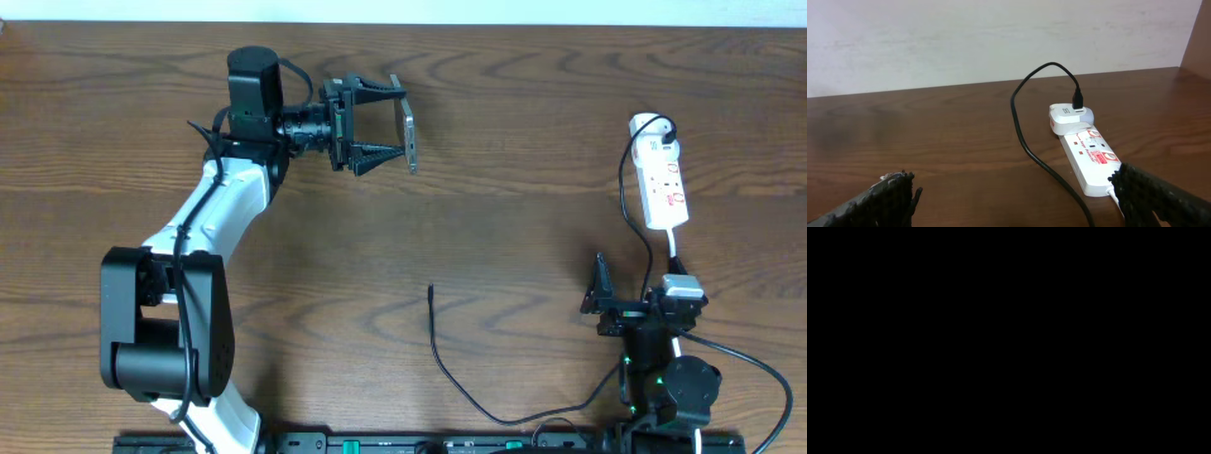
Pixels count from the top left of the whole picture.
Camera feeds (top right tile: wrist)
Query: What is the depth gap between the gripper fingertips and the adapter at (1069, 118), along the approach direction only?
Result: Something like 23.7cm.
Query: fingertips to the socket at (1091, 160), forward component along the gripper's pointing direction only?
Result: 16.1cm from the fingertips.
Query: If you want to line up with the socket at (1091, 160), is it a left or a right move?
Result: From what I can see, right.
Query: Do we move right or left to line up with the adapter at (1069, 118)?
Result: Going by the photo, right.
